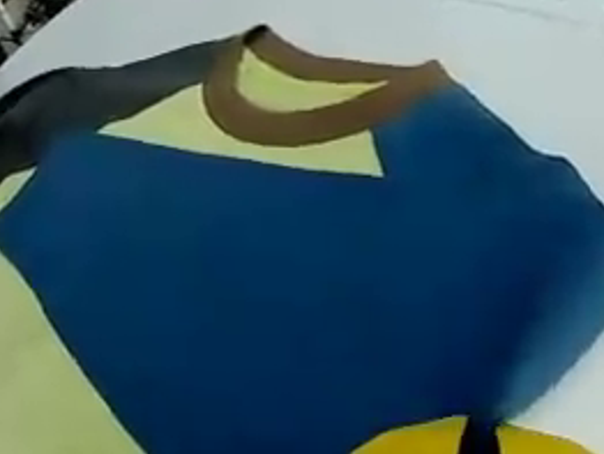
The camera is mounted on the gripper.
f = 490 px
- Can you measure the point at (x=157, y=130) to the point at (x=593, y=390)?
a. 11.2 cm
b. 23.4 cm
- b
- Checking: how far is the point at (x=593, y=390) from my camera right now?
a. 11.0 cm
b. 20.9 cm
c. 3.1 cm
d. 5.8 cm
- a
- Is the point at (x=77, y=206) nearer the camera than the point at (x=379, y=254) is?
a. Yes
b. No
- b
